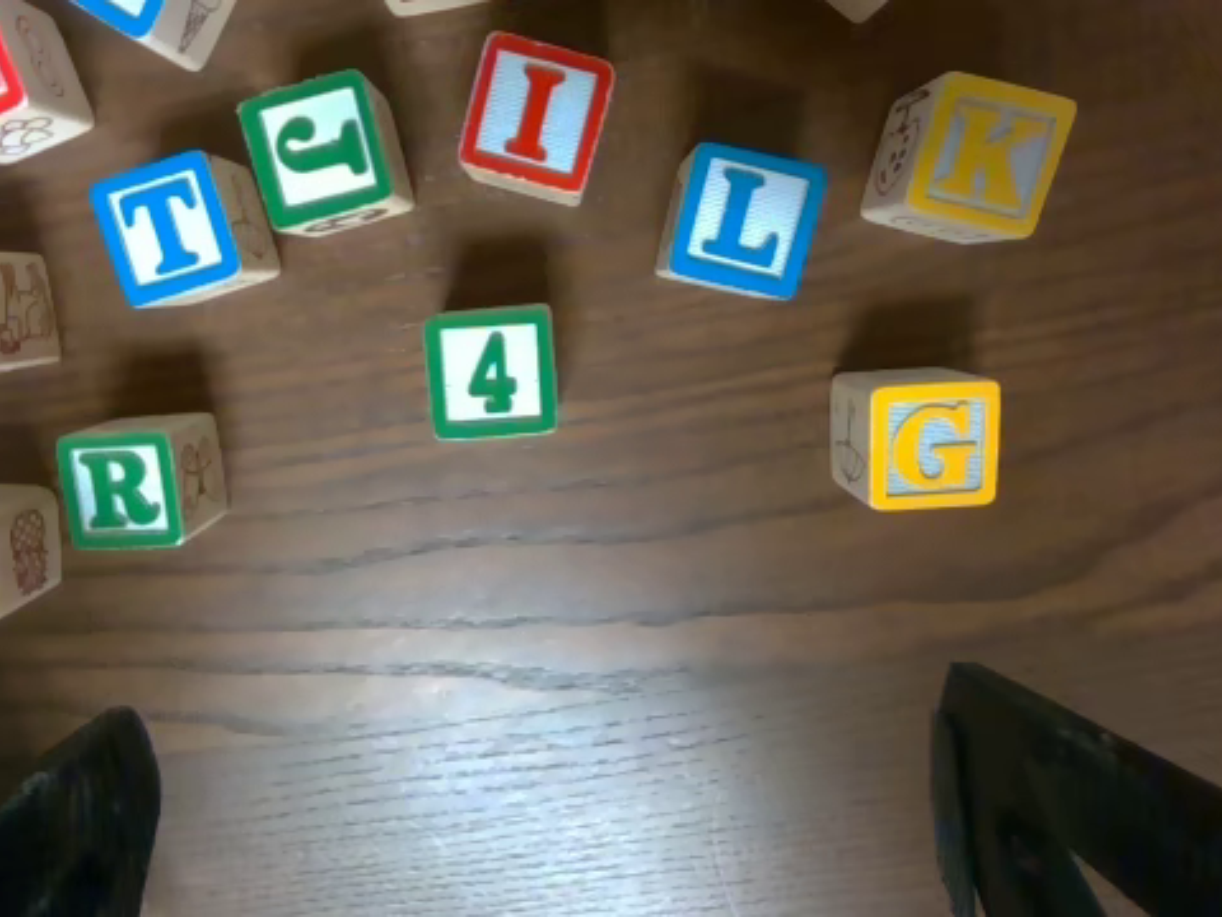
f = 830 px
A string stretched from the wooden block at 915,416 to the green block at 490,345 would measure four inches.
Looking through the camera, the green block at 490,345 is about eight inches away.
